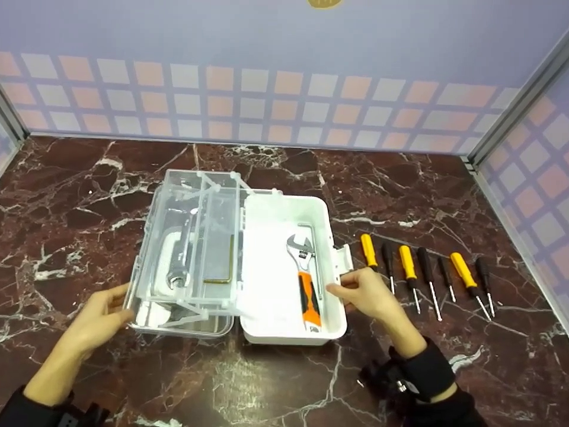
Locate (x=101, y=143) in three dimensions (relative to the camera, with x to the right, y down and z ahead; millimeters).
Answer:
(-449, -172, 723)

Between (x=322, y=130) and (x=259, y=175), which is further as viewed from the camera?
(x=322, y=130)

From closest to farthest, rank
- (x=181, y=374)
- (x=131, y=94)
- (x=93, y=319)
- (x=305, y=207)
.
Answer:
(x=93, y=319)
(x=181, y=374)
(x=305, y=207)
(x=131, y=94)

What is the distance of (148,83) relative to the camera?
2.243 ft

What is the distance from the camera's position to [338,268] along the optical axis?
0.53 m

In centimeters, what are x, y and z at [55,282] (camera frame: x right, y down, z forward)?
(-39.7, 12.0, 49.9)

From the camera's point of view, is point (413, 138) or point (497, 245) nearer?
point (497, 245)

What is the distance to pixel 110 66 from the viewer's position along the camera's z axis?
2.119ft

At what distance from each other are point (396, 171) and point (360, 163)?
0.300ft

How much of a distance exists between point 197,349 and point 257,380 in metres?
0.10

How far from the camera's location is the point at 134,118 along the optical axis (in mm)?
747

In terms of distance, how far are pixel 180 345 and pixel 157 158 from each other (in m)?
0.44

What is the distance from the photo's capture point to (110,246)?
22.01 inches

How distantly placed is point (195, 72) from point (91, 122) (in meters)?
0.30

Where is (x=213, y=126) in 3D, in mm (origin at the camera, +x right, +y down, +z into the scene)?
(-183, -222, 787)

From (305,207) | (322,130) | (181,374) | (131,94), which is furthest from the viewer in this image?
(322,130)

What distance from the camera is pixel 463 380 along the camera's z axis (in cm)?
52.0

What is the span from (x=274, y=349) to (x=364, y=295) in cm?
16.9

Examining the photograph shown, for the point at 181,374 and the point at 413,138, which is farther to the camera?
the point at 413,138

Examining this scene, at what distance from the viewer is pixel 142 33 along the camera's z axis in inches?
23.92

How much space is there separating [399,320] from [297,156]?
0.47 m

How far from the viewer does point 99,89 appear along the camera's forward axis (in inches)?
26.74

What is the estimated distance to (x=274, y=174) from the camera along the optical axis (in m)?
0.74
